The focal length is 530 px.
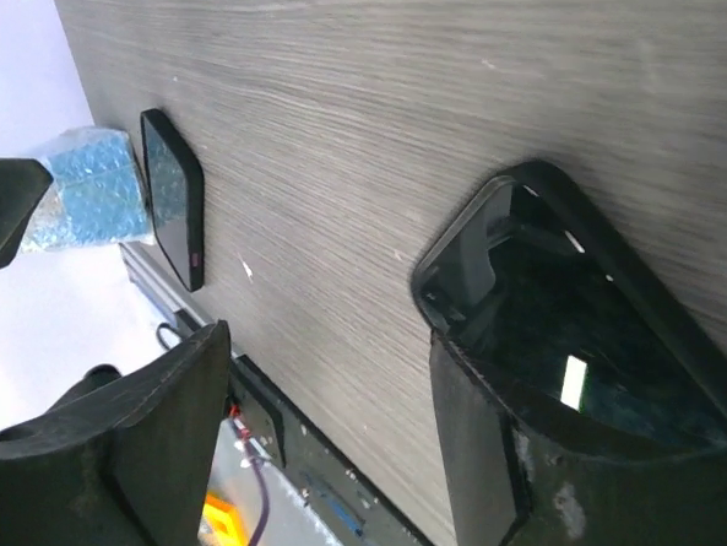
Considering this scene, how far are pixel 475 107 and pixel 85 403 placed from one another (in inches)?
4.97

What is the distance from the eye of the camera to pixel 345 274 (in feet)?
0.833

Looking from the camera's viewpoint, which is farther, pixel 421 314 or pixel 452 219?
pixel 421 314

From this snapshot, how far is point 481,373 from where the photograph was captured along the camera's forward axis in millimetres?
108

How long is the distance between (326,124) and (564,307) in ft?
0.400

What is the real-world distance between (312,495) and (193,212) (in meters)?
0.241

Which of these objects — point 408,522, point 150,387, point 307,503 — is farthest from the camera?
point 307,503

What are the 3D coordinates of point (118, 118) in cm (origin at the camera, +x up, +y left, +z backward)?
(13.9, 22.0, -46.5)

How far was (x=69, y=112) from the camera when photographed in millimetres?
591

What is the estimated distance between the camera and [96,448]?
0.065 m

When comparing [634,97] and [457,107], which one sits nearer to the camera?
[634,97]

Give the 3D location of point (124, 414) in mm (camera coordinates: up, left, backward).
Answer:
(-22, 38, -82)

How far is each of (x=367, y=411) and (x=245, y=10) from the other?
20.9cm

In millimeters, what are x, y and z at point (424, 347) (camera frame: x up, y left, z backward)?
(-31, -25, -224)

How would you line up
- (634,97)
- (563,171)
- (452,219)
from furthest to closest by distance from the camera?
(452,219), (563,171), (634,97)

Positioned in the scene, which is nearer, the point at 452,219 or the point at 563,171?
the point at 563,171

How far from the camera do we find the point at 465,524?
10.3 centimetres

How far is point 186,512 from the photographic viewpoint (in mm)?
104

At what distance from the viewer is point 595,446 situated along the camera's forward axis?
69 millimetres

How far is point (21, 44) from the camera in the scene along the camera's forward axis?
1.762 feet

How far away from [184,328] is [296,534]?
238 mm

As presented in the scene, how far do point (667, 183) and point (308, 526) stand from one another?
17.61 inches

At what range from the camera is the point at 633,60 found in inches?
4.67
